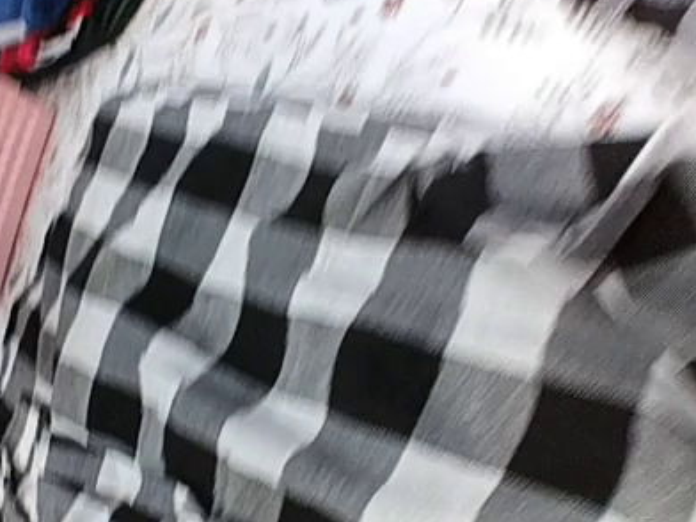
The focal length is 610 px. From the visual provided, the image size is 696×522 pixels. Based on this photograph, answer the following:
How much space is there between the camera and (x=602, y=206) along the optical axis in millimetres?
201

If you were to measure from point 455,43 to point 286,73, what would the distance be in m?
0.110

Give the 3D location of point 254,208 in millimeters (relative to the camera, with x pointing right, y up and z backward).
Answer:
(-48, 27, -308)

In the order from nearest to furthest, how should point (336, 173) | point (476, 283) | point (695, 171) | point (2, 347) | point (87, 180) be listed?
point (695, 171)
point (476, 283)
point (336, 173)
point (87, 180)
point (2, 347)

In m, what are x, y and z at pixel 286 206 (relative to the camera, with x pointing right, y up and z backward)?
(-0.030, 0.027, -0.296)

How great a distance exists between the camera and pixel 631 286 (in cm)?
19.3

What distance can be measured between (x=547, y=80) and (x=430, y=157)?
0.202 feet

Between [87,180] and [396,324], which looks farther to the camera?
[87,180]

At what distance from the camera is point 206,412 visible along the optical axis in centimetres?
27.0

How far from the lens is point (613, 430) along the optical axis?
18.1cm

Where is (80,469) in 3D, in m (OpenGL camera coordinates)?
(-0.157, -0.125, -0.321)

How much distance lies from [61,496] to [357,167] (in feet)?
0.836

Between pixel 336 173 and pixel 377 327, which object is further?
pixel 336 173

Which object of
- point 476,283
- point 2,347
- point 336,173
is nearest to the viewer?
point 476,283

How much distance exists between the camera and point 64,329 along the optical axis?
0.359 metres

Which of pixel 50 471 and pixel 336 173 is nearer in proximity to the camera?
pixel 336 173

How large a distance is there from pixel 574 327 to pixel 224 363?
0.166m

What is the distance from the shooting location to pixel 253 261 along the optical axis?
301 mm

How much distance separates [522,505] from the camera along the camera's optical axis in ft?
0.619

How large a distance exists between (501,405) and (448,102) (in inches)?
5.38

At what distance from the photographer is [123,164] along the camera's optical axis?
378 mm

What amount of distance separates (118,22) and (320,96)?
11.17 inches

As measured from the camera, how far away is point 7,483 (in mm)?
353
